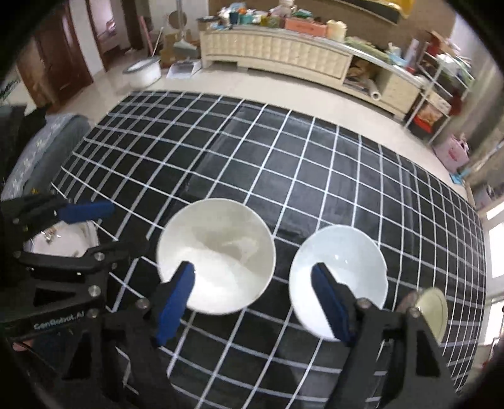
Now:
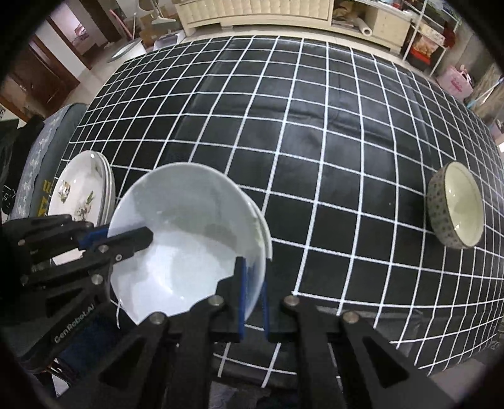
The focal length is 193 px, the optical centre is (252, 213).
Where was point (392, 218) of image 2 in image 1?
hidden
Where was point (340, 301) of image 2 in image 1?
[292, 396]
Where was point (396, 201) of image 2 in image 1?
hidden
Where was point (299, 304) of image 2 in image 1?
on the gripper
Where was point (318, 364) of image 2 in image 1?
on the gripper
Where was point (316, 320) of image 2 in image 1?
on the gripper
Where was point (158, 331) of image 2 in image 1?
on the gripper
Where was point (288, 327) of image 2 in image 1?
on the gripper
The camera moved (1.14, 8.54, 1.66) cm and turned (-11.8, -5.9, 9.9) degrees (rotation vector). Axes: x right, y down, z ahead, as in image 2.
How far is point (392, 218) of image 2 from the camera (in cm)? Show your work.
In image 1: hidden, so can't triangulate
Estimated depth ≈ 17.5 cm
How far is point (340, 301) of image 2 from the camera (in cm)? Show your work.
In image 1: (292, 396)
Lens distortion: too large to triangulate
Estimated depth ≈ 16.5 cm
